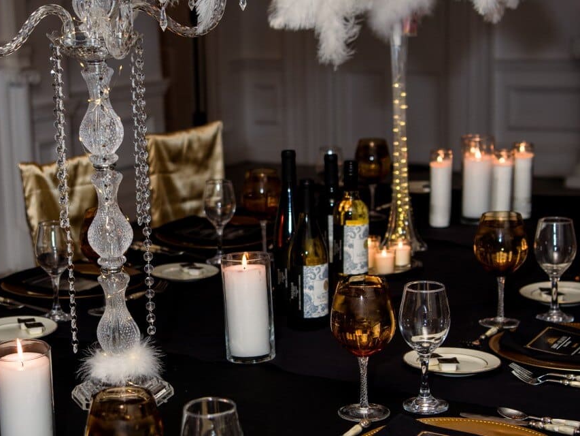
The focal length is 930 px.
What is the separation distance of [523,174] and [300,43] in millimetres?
4394

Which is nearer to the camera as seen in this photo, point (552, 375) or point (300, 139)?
point (552, 375)

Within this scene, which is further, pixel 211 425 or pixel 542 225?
pixel 542 225

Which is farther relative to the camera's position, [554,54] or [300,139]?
[300,139]

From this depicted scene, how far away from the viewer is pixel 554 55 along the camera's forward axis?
5794 millimetres

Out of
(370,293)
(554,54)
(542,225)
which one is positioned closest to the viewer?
(370,293)

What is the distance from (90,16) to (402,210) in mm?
997

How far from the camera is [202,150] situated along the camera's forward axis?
302cm

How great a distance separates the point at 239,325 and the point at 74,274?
0.67 meters

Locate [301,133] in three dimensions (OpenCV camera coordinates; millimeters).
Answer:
(85, -623, 6819)

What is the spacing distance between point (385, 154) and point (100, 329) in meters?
1.28

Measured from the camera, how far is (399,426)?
113 cm

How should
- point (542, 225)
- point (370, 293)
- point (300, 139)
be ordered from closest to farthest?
point (370, 293)
point (542, 225)
point (300, 139)

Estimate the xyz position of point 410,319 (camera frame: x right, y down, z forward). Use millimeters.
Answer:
(155, 131, 1198)

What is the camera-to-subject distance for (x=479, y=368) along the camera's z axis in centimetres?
135

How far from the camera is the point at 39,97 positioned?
167 inches

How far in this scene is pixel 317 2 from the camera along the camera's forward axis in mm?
1991

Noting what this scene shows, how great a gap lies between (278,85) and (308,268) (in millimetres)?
5458

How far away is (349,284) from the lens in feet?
4.00

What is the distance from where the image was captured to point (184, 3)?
21.7 ft

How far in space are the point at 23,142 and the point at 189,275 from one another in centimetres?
247

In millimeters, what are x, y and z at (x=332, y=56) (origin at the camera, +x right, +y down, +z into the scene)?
(96, -362, 2086)

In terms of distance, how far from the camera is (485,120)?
19.8 ft
